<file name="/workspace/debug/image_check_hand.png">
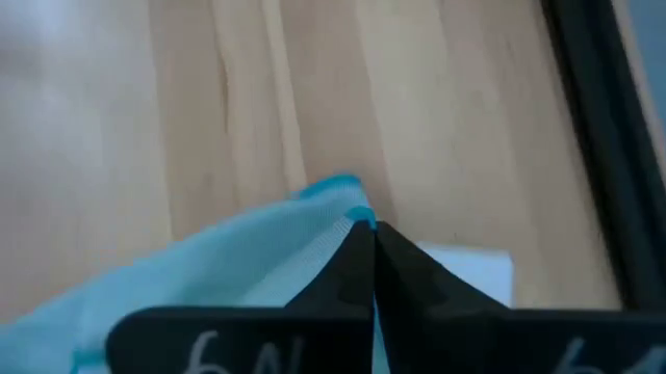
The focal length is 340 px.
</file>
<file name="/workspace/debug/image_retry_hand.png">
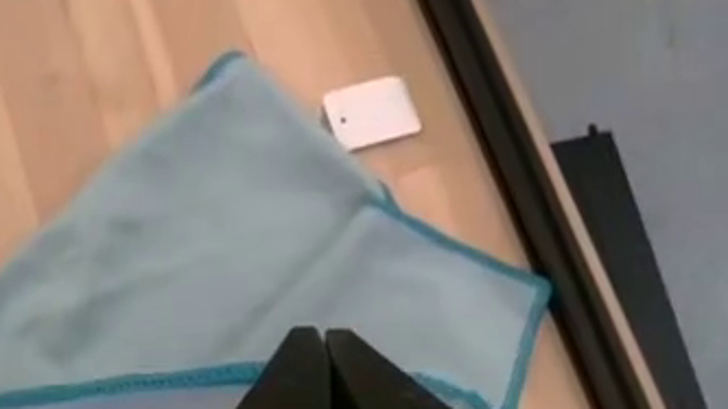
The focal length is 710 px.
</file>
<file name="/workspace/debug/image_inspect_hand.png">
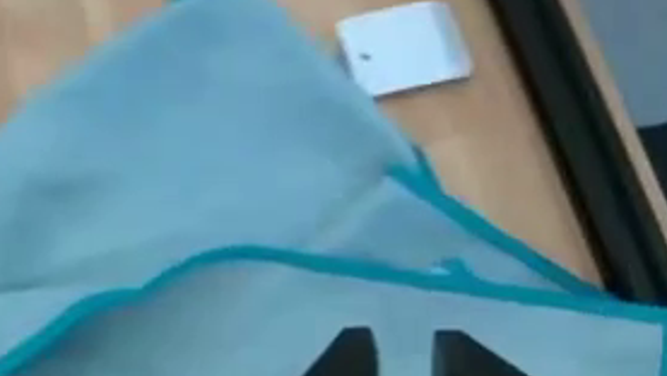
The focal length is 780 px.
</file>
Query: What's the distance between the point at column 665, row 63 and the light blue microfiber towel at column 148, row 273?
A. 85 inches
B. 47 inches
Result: B.
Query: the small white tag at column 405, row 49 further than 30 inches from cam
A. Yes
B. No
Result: B.
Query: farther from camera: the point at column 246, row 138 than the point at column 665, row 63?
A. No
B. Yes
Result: A.
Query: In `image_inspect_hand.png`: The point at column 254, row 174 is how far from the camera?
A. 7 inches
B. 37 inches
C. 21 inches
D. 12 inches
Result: D.
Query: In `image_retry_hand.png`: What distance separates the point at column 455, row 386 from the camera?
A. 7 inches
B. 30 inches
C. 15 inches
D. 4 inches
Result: C.
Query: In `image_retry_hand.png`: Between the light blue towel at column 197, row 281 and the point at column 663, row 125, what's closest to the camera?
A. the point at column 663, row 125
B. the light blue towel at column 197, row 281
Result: B.
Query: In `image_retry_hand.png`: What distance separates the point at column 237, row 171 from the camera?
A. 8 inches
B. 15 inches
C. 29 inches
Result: B.
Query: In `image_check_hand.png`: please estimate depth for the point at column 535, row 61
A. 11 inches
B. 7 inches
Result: B.
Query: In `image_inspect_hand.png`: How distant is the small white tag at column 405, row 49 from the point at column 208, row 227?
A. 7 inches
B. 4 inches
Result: B.
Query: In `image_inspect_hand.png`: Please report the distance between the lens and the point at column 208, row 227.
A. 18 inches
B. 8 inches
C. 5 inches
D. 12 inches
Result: D.
